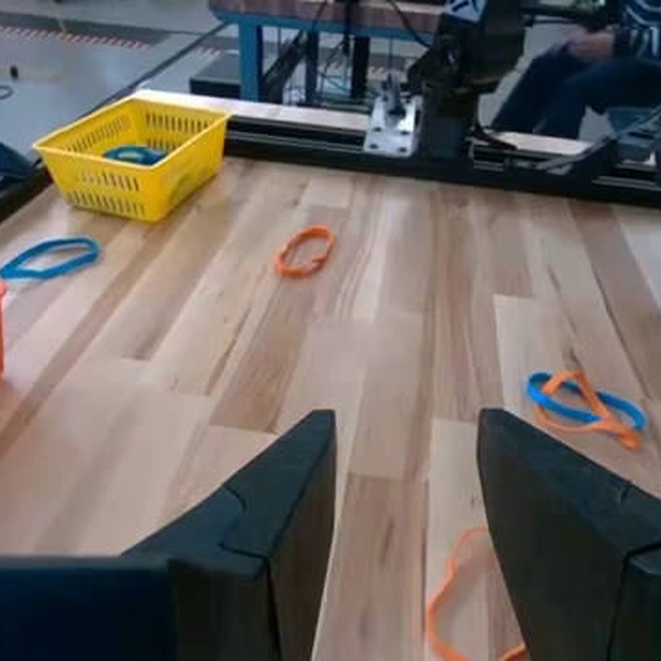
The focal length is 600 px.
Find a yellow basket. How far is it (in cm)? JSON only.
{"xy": [112, 186], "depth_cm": 48.8}
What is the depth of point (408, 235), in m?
0.528
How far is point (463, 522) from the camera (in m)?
0.298
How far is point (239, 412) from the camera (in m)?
0.346
